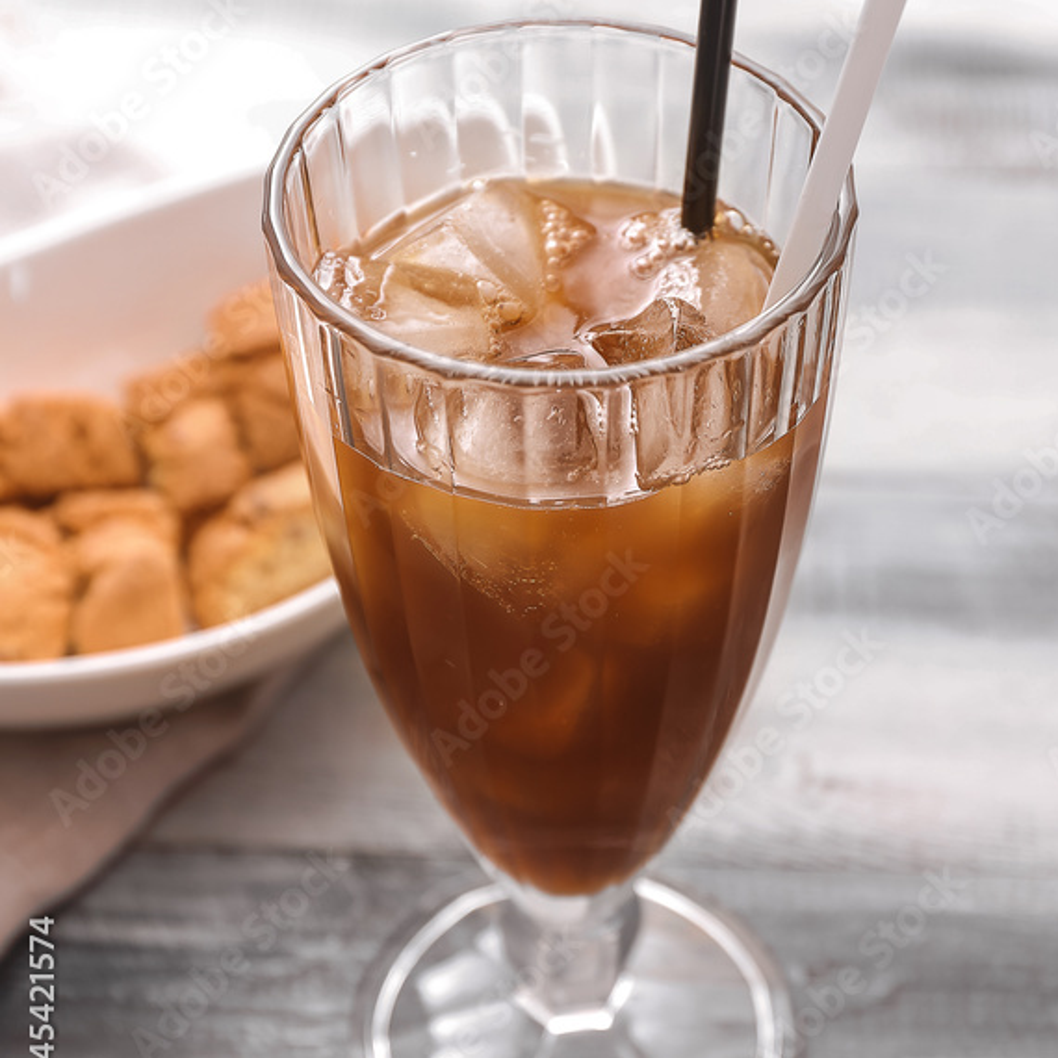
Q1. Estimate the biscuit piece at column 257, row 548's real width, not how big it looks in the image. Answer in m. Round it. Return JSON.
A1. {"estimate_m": 0.02}

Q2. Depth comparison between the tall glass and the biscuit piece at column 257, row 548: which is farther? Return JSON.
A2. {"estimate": "biscuit piece"}

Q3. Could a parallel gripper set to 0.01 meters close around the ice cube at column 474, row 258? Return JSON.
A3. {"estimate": false}

